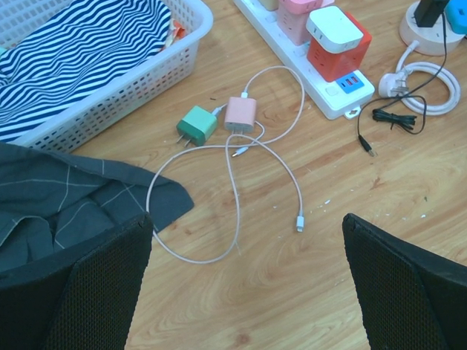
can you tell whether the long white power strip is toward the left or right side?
right

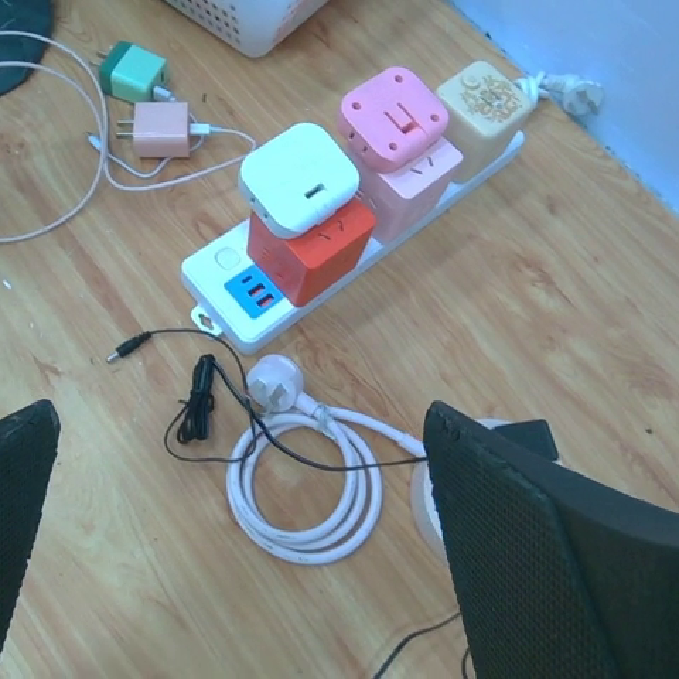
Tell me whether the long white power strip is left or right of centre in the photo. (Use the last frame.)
left

